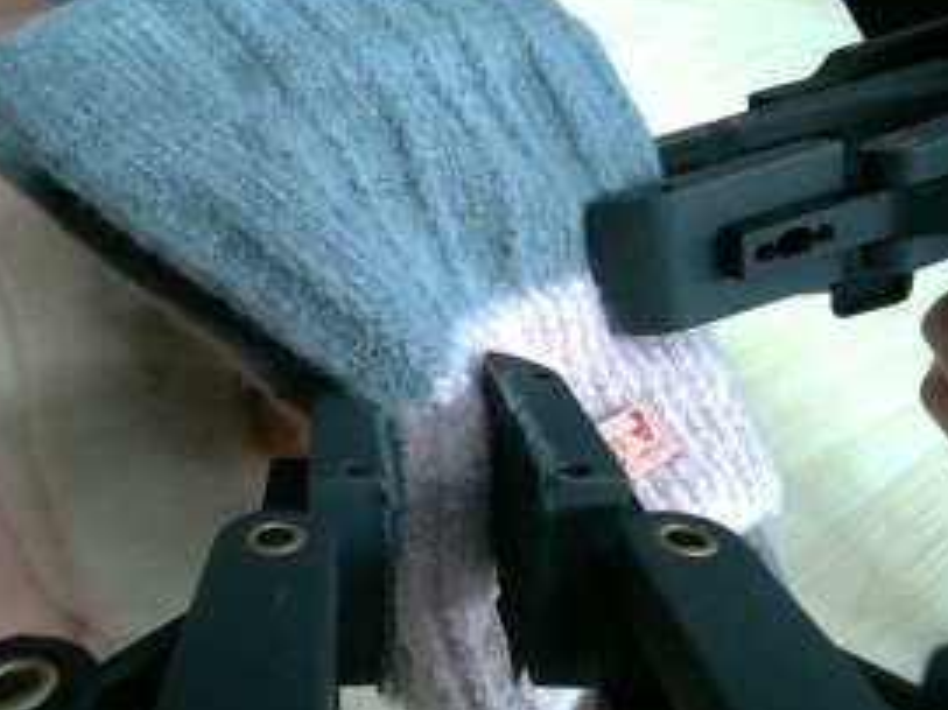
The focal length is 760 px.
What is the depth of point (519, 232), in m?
0.12
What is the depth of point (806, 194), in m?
0.12
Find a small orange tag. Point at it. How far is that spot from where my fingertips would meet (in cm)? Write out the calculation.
Where the fingertips would meet: at (432, 421), depth ≈ 11.4 cm
Small orange tag: at (631, 431), depth ≈ 12.1 cm
Forward = object depth - fingertip depth = 12.1 - 11.4 = 0.7 cm
Right of the fingertips ≈ 3.2 cm
Down from the fingertips ≈ 0.2 cm
Distance = √(forward² + right² + down²) = √(0.7² + 3.2² + 0.2²) = 3.3 cm
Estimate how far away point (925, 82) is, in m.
0.15
